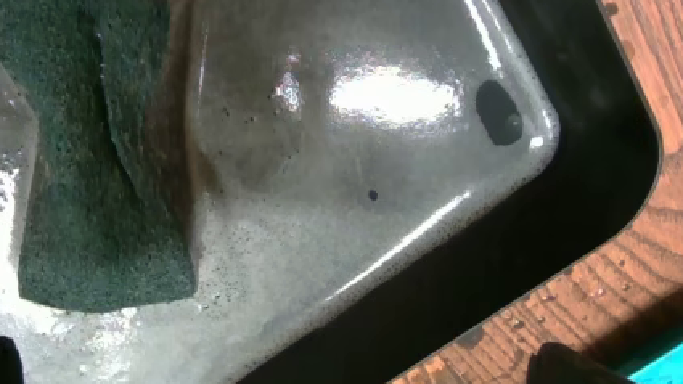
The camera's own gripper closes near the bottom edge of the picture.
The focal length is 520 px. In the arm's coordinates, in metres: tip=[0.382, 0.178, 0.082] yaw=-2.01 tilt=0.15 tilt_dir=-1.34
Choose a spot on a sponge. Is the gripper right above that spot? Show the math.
Sponge: at (74, 28)
Going straight down, the gripper lands at: (242, 196)
Error right in the image ~ -0.040 m
Error up in the image ~ 0.055 m
Image right, in the arm's axes = (cos(yaw), sin(yaw)) = (cos(-2.01), sin(-2.01)) = (-0.425, -0.905)
Image up, in the arm's axes = (-sin(yaw), cos(yaw)) = (0.905, -0.425)
Move = error right * image right + error up * image up = -0.040 * (-0.425, -0.905) + 0.055 * (0.905, -0.425) = (0.067, 0.013) m
New position = tip + move = (0.382, 0.178) + (0.067, 0.013) = (0.449, 0.191) m
Length of the move = sqrt(0.067**2 + 0.013**2) = 0.068 m
Lined up (within 0.02 m)? 0.068 >= 0.02, so no
